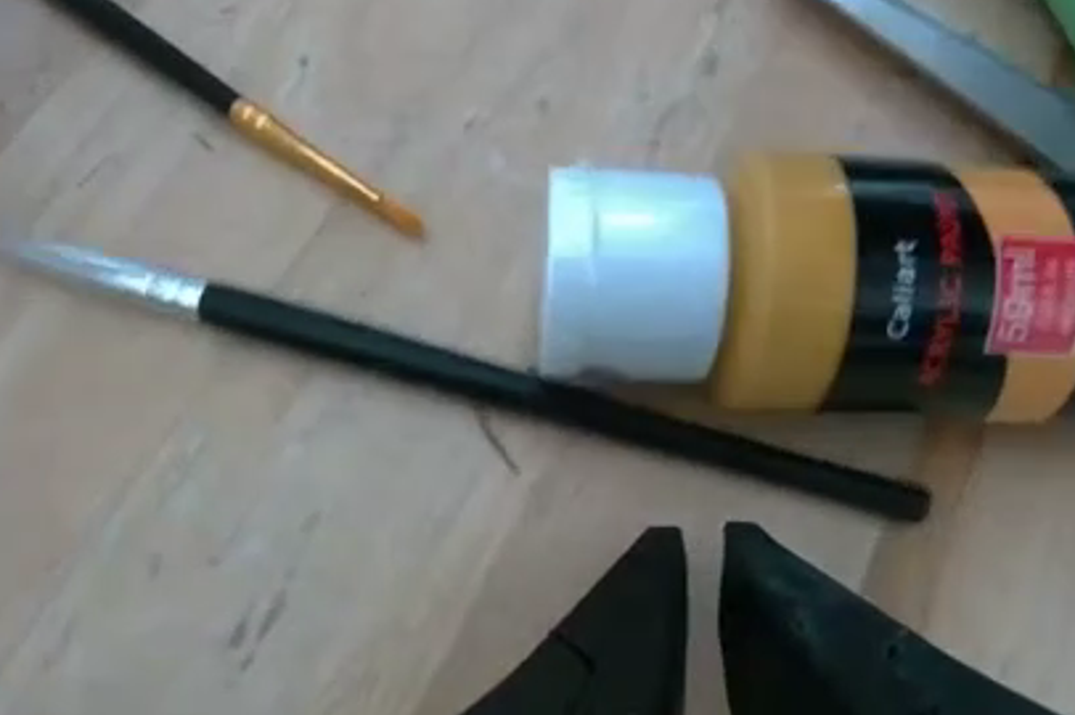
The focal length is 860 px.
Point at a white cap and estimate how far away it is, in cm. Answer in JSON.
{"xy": [639, 223], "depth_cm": 10.2}
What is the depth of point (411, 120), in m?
0.132
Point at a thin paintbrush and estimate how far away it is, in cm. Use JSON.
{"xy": [226, 305], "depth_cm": 11.7}
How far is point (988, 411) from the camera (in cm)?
11.2
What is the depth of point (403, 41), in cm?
13.7
